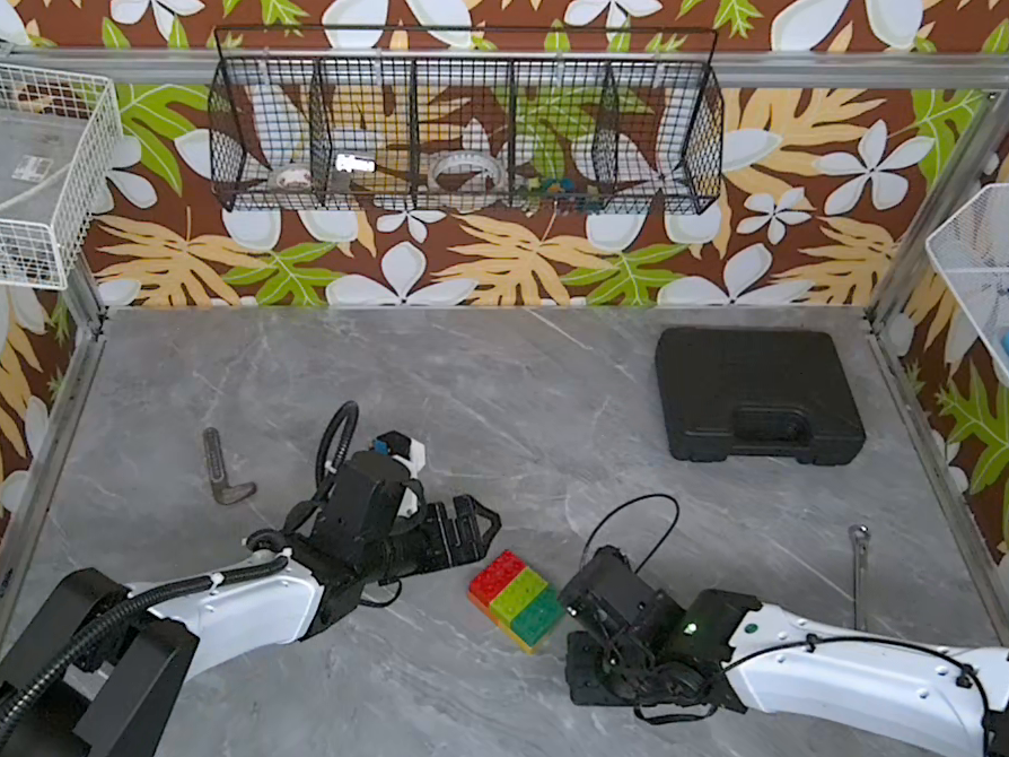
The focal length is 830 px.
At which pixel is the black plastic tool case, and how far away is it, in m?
(799, 401), 1.048 m
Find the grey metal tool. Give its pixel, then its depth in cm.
(225, 493), 102.6 cm
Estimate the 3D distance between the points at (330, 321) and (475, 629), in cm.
52.0
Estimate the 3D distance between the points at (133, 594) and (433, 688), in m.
0.453
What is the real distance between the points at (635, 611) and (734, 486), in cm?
42.6
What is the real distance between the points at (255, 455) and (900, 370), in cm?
94.2
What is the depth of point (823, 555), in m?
0.983
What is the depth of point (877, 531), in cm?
101.1
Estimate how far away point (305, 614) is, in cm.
64.4
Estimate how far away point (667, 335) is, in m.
1.127
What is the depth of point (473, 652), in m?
0.910
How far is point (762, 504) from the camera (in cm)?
103.3
